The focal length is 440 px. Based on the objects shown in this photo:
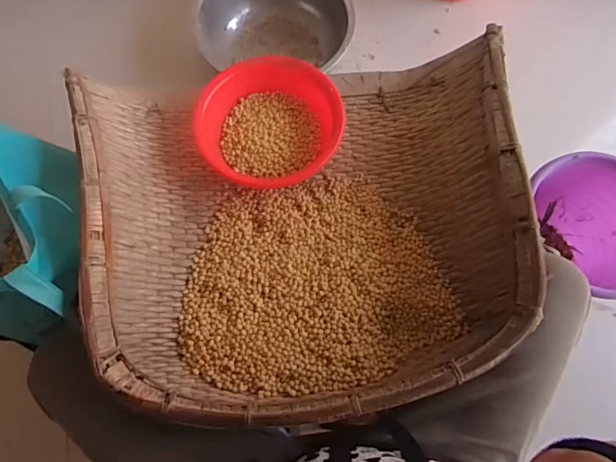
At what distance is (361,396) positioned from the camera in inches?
19.28

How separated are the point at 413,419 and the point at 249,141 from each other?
0.47 meters

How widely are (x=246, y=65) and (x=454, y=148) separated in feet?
1.12

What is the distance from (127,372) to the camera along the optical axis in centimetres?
49.1

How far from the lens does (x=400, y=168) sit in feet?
2.32

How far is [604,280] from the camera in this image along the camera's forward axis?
0.94m

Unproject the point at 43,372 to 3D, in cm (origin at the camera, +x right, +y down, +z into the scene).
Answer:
(-34.4, 18.4, 56.2)

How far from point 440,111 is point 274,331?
17.31 inches

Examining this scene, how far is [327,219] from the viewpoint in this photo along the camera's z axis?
2.187 feet

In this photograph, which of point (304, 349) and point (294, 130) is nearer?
point (304, 349)

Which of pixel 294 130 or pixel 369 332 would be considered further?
pixel 294 130

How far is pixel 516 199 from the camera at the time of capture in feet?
1.78

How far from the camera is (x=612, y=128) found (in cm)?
159.8

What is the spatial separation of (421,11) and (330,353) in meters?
1.05

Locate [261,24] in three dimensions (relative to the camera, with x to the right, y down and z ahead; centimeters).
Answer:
(-12.6, -55.9, 118.1)

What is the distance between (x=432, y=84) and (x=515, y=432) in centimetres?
53.5

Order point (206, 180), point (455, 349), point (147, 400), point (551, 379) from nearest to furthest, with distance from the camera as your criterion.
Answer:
point (147, 400), point (551, 379), point (455, 349), point (206, 180)

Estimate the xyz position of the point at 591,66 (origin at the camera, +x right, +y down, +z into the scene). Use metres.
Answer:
(1.034, -0.600, 1.598)

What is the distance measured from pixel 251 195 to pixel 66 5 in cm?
103.0

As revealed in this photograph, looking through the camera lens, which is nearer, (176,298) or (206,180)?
(176,298)

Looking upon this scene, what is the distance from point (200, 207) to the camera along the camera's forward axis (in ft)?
2.22

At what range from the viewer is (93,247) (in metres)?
0.52

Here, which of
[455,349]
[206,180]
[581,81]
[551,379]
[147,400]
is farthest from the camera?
[581,81]
